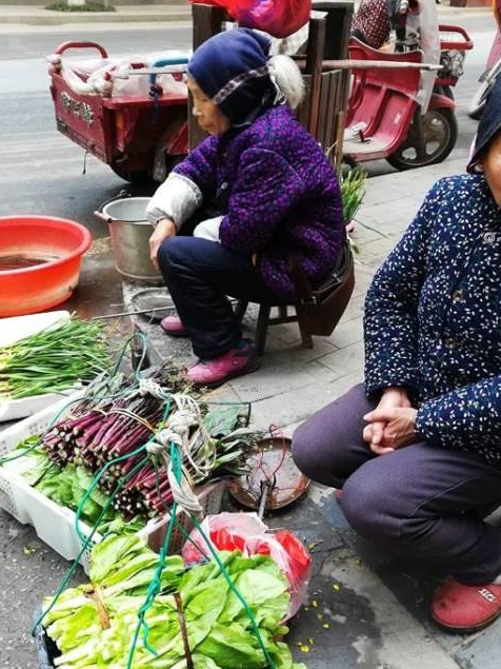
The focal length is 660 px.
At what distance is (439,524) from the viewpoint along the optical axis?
1.83m

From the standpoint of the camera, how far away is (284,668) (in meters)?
1.45

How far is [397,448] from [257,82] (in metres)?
1.59

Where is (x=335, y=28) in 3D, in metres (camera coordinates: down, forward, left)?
(-1.76, 3.95, -0.49)

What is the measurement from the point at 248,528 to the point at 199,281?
1.33m

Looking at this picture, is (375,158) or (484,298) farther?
(375,158)

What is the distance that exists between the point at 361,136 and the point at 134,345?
4210 mm

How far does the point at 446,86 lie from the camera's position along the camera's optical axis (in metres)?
7.04

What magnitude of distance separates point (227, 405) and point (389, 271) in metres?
0.83

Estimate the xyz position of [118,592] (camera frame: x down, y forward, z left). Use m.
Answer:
(0.66, 1.66, 0.34)

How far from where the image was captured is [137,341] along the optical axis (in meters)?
3.21

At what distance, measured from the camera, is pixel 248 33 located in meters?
2.74

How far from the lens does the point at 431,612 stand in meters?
1.99

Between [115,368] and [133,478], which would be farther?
[115,368]

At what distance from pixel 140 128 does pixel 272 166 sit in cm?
236

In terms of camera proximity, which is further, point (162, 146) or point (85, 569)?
point (162, 146)

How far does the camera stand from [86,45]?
535 centimetres

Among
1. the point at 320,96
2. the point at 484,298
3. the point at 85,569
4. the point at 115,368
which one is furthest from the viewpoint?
the point at 320,96

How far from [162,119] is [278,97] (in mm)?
2199

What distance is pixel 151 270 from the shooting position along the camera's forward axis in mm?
4043

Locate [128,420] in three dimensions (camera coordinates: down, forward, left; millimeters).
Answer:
(285, 2158, 400)

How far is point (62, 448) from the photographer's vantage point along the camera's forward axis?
219 cm

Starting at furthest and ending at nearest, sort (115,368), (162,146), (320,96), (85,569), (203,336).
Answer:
(162,146), (320,96), (203,336), (115,368), (85,569)
